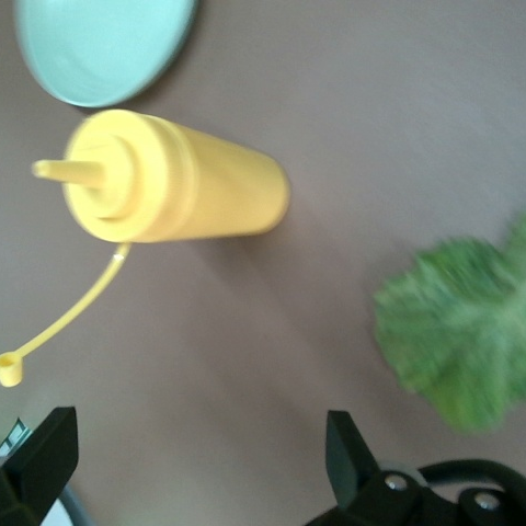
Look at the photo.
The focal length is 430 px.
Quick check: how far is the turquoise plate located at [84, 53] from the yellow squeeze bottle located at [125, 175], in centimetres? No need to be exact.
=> 29 cm
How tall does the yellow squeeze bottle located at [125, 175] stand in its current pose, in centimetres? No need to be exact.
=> 19 cm
